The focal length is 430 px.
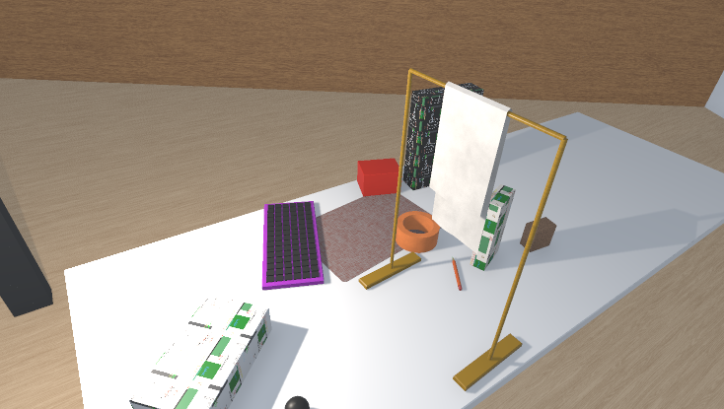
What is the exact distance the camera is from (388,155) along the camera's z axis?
2.920 meters

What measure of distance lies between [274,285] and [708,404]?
5.415 ft

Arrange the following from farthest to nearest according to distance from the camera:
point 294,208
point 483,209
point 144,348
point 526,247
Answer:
point 294,208, point 144,348, point 483,209, point 526,247

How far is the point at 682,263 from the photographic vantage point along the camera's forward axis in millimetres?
2102

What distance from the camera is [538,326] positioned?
2.796 feet

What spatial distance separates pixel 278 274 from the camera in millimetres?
932

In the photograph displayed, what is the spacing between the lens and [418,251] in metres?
1.022

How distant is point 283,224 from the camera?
3.521 feet

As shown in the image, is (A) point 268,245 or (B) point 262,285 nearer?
(B) point 262,285

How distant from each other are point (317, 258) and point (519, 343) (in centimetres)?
46.1

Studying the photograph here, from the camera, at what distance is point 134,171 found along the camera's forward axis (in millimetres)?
2635

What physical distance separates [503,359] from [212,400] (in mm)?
503

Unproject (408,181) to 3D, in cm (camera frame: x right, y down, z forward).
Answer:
(14.0, -6.7, 125.7)

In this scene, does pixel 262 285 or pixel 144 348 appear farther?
pixel 262 285

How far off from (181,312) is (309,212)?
38.8cm

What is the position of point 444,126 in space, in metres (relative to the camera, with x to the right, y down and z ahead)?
(0.131, -0.124, 0.671)

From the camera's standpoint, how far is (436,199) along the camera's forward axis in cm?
77.2
